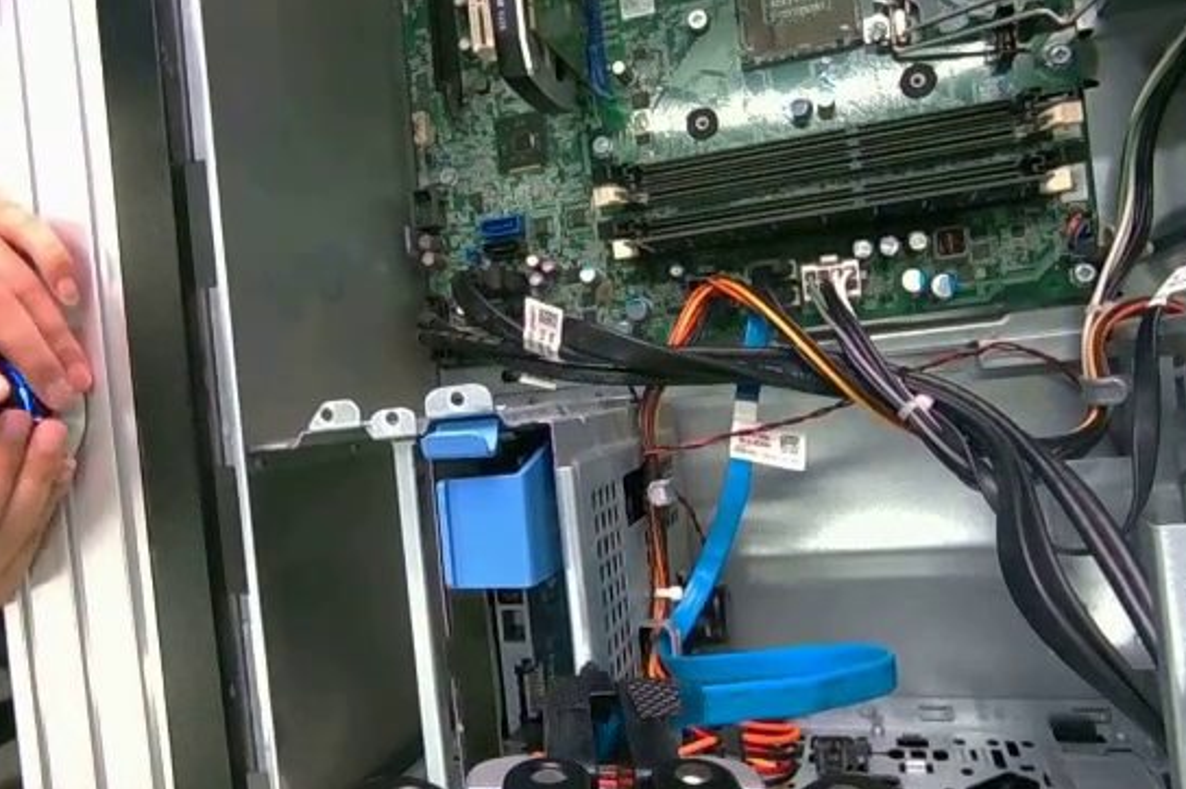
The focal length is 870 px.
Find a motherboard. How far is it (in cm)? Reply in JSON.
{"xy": [781, 70], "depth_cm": 31.4}
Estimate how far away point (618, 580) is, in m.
0.242
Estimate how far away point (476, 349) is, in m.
0.303
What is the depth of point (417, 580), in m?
0.212
